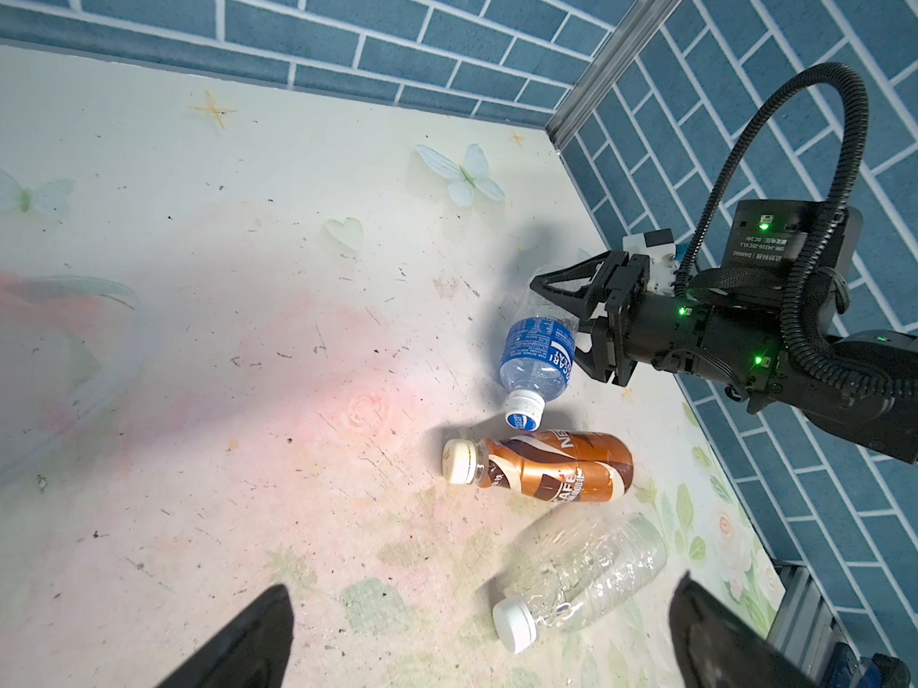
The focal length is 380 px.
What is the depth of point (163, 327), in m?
0.253
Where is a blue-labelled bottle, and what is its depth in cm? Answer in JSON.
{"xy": [537, 356], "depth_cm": 33.1}
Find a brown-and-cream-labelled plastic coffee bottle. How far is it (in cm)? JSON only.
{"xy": [549, 464], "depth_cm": 31.3}
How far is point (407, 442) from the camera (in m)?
0.311
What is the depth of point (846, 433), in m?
0.224
